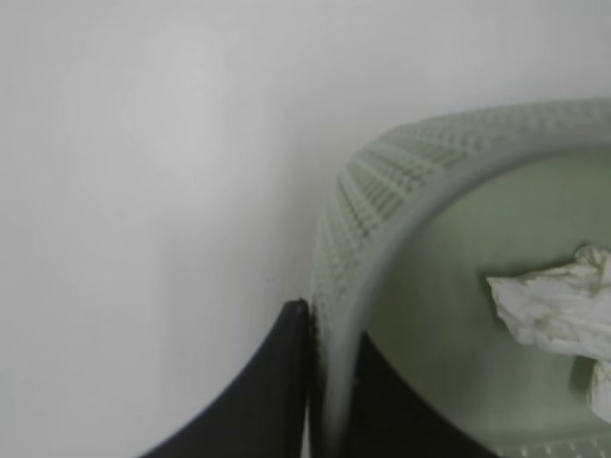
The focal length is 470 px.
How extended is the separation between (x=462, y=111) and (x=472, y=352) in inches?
3.54

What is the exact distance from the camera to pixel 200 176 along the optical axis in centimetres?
17.2

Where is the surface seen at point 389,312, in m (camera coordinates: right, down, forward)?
(0.028, 0.033, 0.155)

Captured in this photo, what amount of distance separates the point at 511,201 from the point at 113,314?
14.8cm

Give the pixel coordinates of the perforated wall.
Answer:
[382, 204]

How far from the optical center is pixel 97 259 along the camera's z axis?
0.571 feet

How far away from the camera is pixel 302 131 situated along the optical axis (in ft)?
0.572

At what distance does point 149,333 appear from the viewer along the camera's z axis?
0.184 metres

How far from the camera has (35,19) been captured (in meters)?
0.152

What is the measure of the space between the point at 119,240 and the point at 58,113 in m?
0.048

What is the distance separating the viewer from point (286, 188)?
17.9 centimetres

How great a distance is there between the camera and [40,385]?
18.2cm

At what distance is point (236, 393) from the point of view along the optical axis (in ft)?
0.254

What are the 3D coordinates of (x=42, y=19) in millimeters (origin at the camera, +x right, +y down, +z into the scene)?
(-85, -62, 153)

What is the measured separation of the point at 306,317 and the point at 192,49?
0.342 feet
